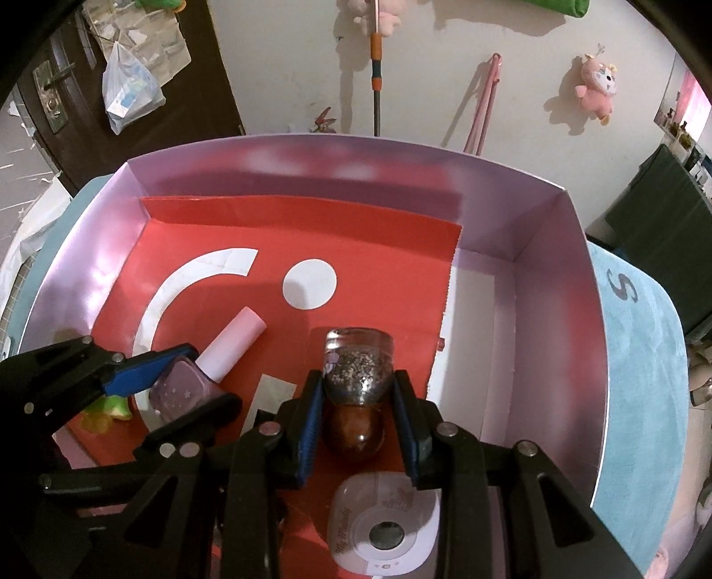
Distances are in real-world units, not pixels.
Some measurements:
The vector from pixel (495, 465) to pixel (309, 230) has a length of 15.5 cm.
The distance from the camera to pixel (565, 318) is 9.1 cm.
Of pixel (495, 465) and pixel (438, 276), the camera is farther from pixel (438, 276).
The distance from the camera to pixel (360, 392) is 10.3 cm.
